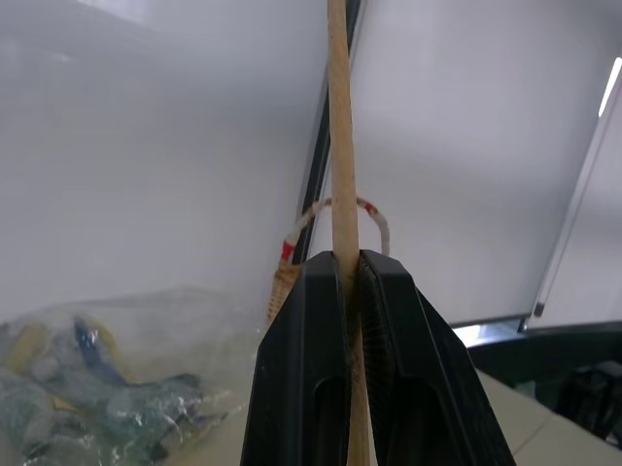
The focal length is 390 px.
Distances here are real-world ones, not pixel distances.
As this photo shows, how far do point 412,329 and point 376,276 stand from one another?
0.015 meters

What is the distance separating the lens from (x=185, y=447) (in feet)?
1.246

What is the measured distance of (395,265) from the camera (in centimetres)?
8.3

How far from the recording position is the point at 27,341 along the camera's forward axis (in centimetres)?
40.8

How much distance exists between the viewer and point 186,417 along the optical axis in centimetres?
38.5

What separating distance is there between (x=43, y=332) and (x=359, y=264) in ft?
1.530

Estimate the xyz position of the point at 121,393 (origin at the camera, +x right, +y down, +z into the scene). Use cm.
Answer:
(-18.9, 16.0, 37.6)

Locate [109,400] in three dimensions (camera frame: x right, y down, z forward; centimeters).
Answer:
(-19.5, 16.1, 36.4)

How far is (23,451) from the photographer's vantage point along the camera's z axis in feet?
1.063

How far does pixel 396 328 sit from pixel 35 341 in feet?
1.565

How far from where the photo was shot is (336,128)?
10.1 centimetres

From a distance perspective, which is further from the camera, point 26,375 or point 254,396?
point 26,375

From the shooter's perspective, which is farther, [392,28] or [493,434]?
[392,28]

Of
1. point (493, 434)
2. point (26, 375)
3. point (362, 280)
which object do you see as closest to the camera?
point (493, 434)

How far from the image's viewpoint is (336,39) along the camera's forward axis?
0.104m

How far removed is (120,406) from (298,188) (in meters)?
0.480

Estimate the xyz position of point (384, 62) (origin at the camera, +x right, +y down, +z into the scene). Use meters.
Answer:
(0.142, -0.336, 0.748)

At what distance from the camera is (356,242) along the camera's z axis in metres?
0.096

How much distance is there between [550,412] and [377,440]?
0.706 m

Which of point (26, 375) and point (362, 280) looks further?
point (26, 375)

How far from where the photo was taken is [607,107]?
108.0 centimetres

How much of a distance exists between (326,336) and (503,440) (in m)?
0.030

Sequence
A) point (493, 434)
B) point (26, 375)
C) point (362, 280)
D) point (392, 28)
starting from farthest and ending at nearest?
point (392, 28)
point (26, 375)
point (362, 280)
point (493, 434)
